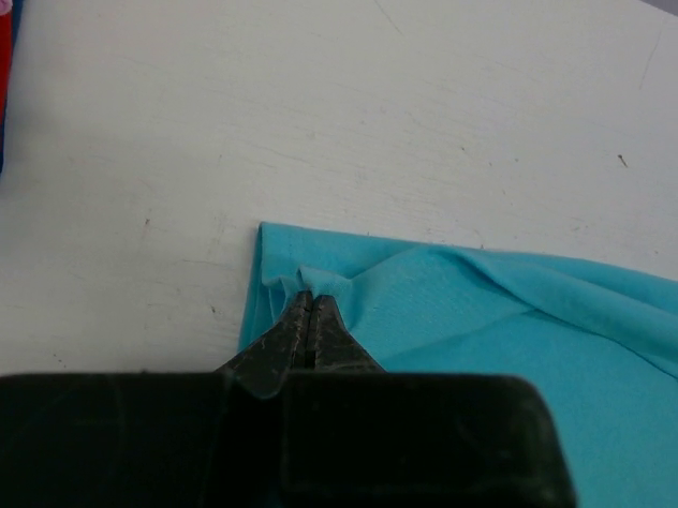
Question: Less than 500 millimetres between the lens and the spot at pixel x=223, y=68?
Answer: Yes

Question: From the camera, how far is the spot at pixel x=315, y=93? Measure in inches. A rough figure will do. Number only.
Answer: 9

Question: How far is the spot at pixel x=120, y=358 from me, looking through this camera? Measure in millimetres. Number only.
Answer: 165

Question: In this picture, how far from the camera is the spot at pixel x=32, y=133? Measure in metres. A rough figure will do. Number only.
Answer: 0.18

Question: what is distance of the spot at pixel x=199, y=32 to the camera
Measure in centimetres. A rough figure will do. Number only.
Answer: 22

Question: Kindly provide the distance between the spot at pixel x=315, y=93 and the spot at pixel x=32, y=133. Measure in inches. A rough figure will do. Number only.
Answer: 5

